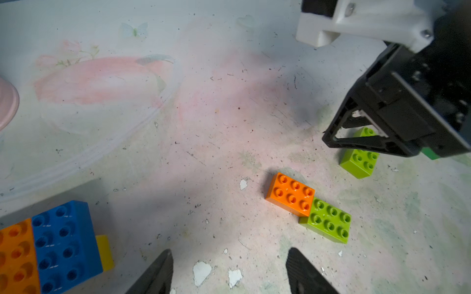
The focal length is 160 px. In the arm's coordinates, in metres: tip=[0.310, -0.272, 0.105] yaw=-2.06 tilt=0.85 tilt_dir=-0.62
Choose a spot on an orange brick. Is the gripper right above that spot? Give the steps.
Orange brick: pixel (290, 194)
Going straight down, the gripper lands at: (218, 239)
Gap right in the picture ≈ 0.079 m
Gap up in the picture ≈ 0.043 m
Picture right, in the arm's axes = (cos(yaw), sin(yaw)) = (cos(-2.06), sin(-2.06)) = (-0.470, -0.883)
Picture up, in the arm's axes = (-sin(yaw), cos(yaw)) = (0.883, -0.470)
Move = gap right · picture right + gap up · picture up = 0.079 · (-0.470, -0.883) + 0.043 · (0.883, -0.470) = (0.001, -0.090) m
New position = tip + move = (0.310, -0.272) + (0.001, -0.090) = (0.311, -0.362) m
Length of the move = √(0.001² + (-0.090)²) = 0.090 m
Lined up (within 0.02 m)? 0.090 ≥ 0.02, so no
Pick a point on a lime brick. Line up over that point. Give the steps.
Lime brick: pixel (327, 221)
Going straight down, the gripper lands at: (218, 239)
Gap right in the picture ≈ 0.120 m
Gap up in the picture ≈ 0.016 m
Picture right, in the arm's axes = (cos(yaw), sin(yaw)) = (cos(-2.06), sin(-2.06)) = (-0.470, -0.883)
Picture up, in the arm's axes = (-sin(yaw), cos(yaw)) = (0.883, -0.470)
Move = gap right · picture right + gap up · picture up = 0.120 · (-0.470, -0.883) + 0.016 · (0.883, -0.470) = (-0.042, -0.113) m
New position = tip + move = (0.310, -0.272) + (-0.042, -0.113) = (0.268, -0.385) m
Length of the move = √((-0.042)² + (-0.113)²) = 0.121 m
Lined up to begin with (within 0.02 m)? 0.121 ≥ 0.02, so no
